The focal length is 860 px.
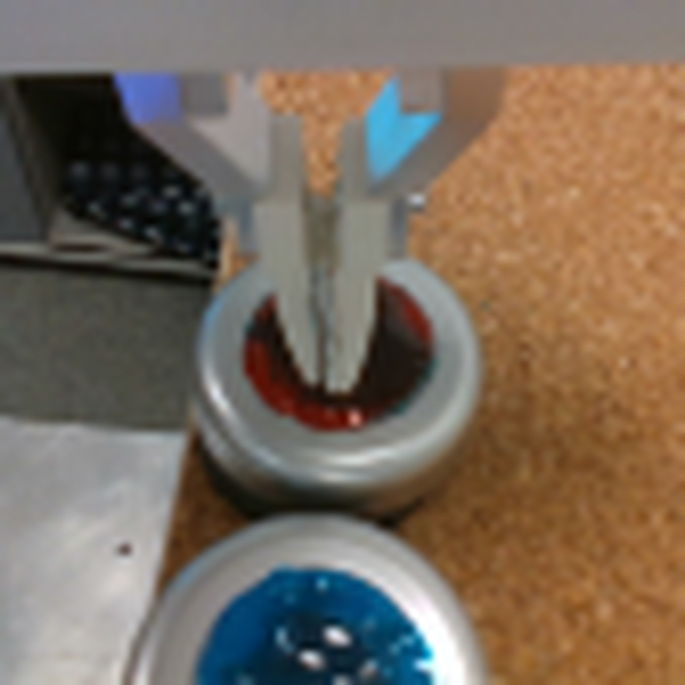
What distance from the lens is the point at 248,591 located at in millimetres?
160

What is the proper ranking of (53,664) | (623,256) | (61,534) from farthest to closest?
(61,534)
(53,664)
(623,256)

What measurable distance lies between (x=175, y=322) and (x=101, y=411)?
0.237m

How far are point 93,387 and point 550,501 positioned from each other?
59.52 inches

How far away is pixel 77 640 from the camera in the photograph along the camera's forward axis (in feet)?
1.962

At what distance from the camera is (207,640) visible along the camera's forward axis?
0.512 feet

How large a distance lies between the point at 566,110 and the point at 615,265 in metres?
0.067

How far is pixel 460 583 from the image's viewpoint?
207mm

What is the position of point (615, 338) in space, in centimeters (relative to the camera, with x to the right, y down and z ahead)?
(7.7, -0.1, 24.9)

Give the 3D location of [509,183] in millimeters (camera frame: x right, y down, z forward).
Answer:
(51, -52, 278)

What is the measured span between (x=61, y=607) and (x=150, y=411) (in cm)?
102.1

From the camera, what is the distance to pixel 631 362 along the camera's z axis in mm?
245

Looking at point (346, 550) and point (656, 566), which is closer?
point (346, 550)

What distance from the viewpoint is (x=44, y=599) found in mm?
611

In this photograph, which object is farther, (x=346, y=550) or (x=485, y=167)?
(x=485, y=167)

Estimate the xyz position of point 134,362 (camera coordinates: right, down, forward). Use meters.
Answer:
(-0.419, 0.038, 1.667)

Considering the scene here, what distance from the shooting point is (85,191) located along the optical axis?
1632 millimetres

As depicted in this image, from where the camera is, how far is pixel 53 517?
25.31 inches

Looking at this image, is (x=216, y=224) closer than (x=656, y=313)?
No

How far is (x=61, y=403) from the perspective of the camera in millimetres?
1610

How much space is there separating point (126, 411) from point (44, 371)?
18.3 centimetres

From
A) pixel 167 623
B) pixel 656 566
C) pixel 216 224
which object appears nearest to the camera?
pixel 167 623

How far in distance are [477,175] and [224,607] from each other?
171mm
